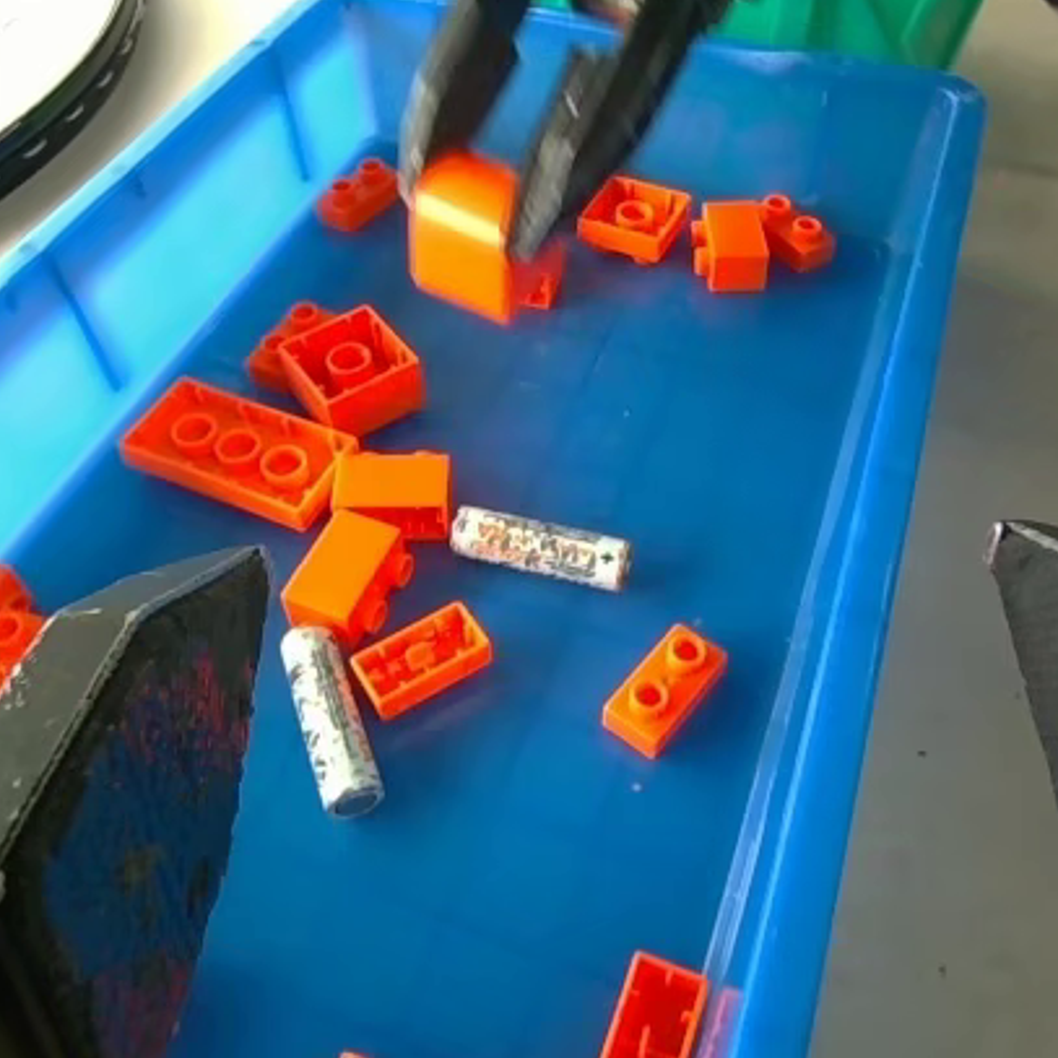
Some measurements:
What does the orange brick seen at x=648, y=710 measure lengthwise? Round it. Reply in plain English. About 3 centimetres, I think.
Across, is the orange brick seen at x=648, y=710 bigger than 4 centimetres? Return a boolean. False
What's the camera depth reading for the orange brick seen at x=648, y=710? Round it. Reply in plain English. The camera is 23 centimetres from the orange brick seen at x=648, y=710.
